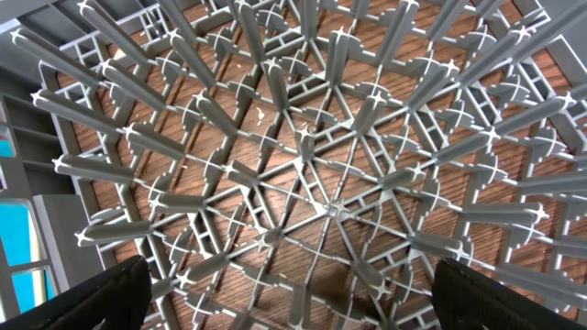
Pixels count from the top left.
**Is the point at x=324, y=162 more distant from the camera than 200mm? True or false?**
true

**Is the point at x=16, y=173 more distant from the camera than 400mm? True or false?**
false

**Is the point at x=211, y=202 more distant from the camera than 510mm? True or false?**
false

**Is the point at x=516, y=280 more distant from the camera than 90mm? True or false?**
true

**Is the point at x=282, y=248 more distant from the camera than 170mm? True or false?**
true

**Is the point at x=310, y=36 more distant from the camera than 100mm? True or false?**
true

